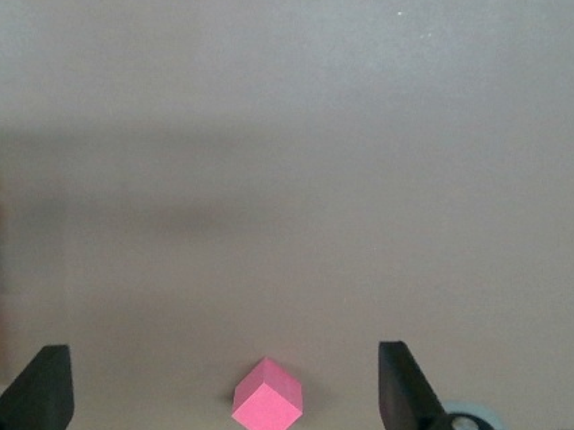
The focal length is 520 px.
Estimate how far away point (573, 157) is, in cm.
59.5
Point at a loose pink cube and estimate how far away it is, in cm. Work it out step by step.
Position in the image: (268, 402)
Endpoints: (241, 379), (293, 423)
Apparent span = √((293 − 241)² + (423 − 379)²) = 68 px
Physical span ≈ 8.0 cm
Depth = focal length × physical span ÷ apparent span = 520 × 8.0 ÷ 68 = 61.2 cm
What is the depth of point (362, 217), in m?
0.619
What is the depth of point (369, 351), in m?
0.647
